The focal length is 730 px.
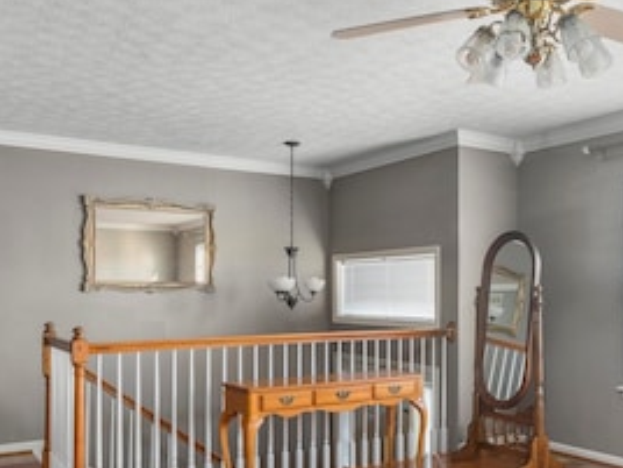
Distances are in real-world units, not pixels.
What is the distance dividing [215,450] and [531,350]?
9.47 ft

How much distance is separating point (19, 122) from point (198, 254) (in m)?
1.83

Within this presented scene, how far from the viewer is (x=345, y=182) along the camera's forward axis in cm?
734

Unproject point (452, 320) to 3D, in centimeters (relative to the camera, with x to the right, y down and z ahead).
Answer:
(112, 69, 569)

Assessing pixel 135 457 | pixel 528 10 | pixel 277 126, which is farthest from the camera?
pixel 277 126

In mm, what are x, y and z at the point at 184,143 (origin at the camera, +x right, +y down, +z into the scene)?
(-1018, -718, 6459)

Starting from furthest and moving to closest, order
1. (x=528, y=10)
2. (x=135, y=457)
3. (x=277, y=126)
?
(x=277, y=126)
(x=135, y=457)
(x=528, y=10)

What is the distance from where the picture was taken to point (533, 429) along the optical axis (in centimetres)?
486

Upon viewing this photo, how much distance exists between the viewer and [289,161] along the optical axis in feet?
23.7

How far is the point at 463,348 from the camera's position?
18.4 ft

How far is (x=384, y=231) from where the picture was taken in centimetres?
661

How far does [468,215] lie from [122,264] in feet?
9.85

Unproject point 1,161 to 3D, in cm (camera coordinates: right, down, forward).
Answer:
(-237, -52, 620)

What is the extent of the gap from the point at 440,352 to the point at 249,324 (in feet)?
7.05

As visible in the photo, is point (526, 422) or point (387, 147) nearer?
point (526, 422)

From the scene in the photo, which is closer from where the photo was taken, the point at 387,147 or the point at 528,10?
the point at 528,10

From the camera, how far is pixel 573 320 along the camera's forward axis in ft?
17.5

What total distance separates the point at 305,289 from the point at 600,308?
8.71ft

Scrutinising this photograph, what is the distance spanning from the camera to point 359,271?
23.3ft

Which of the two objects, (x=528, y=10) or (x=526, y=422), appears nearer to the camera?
(x=528, y=10)

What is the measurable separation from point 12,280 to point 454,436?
12.2ft

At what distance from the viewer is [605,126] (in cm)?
517

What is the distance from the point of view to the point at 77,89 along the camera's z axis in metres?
4.91
